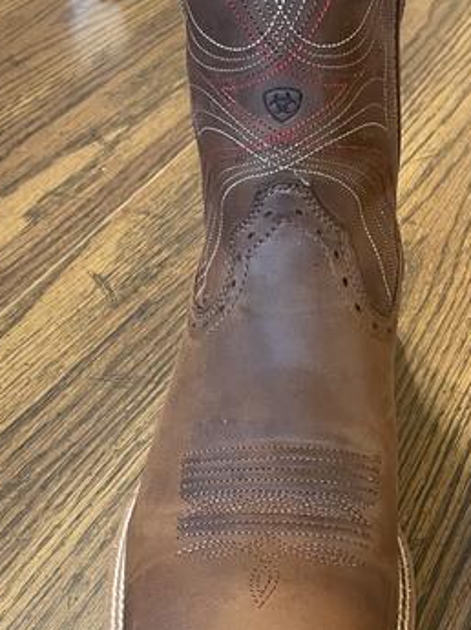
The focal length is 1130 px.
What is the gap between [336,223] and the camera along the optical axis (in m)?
0.58

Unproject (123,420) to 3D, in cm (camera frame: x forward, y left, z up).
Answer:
(60, 6, -6)

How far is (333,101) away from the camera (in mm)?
560

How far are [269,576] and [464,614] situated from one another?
9cm

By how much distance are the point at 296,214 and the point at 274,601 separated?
0.69 ft

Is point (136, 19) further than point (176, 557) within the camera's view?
Yes

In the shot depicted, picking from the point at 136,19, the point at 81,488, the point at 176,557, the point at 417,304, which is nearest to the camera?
the point at 176,557

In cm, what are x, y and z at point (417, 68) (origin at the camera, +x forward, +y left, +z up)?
(97, -16, 21)

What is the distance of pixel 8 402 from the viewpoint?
0.62 meters

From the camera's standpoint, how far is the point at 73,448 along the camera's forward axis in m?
0.59

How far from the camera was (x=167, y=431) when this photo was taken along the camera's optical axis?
0.54 m

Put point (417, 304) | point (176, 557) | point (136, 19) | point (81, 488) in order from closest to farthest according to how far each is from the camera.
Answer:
1. point (176, 557)
2. point (81, 488)
3. point (417, 304)
4. point (136, 19)

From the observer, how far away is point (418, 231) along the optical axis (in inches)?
29.9

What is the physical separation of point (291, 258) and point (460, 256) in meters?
0.20

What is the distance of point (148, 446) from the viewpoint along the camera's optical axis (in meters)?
0.58

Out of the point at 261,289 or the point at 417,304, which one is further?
the point at 417,304

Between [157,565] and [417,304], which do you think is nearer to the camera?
[157,565]

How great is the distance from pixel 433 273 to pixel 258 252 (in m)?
0.18

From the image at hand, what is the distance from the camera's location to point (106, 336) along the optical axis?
2.19ft

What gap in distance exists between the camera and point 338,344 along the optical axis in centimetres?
56

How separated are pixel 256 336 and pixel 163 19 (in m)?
0.60

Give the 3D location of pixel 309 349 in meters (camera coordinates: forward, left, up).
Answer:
(0.55, -0.04, -0.02)

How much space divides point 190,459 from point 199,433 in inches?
0.6
